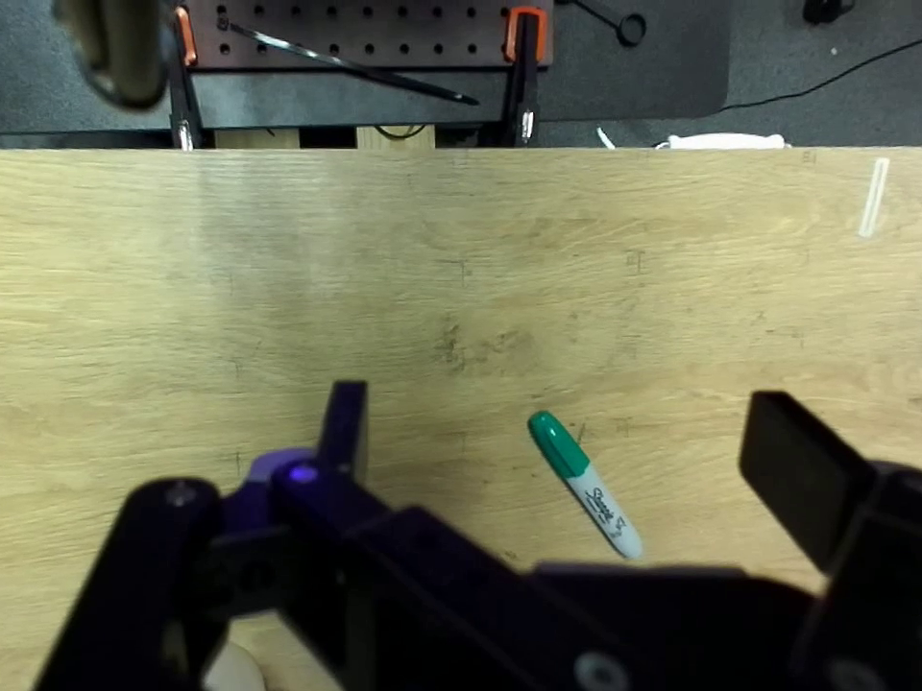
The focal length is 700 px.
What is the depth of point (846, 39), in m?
1.456
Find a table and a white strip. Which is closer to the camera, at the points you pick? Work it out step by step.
Table: pixel (77, 287), depth ≈ 43.3 cm
White strip: pixel (874, 197), depth ≈ 51.8 cm
Comparison: 43.3 < 51.8
Closer to the camera: table
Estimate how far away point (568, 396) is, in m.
0.503
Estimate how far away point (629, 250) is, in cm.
49.0
